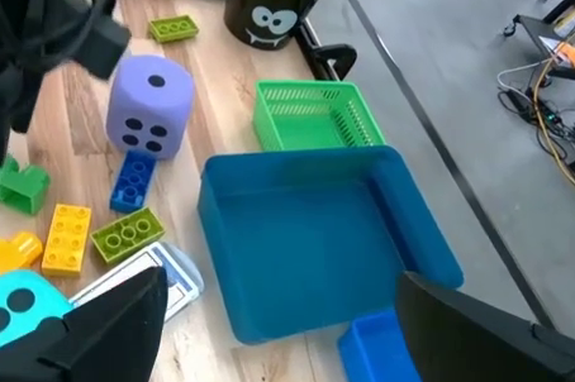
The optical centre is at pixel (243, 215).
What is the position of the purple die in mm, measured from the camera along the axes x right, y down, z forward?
(-90, -108, 396)

